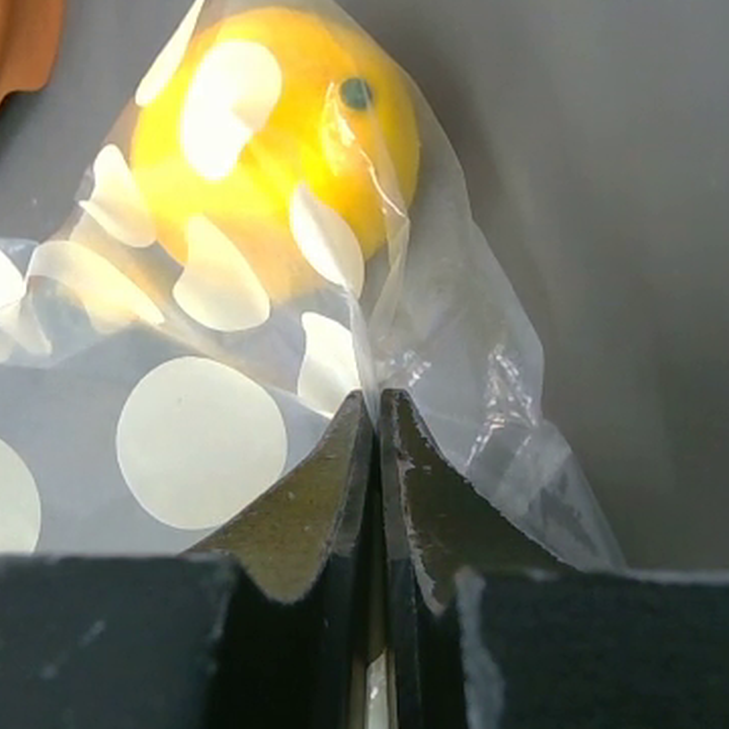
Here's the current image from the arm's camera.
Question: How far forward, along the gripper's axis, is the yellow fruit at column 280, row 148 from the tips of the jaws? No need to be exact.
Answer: 5 cm

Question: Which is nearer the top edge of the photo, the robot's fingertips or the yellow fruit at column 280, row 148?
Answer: the yellow fruit at column 280, row 148

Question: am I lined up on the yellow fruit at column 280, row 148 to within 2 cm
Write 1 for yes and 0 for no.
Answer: 0

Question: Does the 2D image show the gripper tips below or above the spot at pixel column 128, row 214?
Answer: below

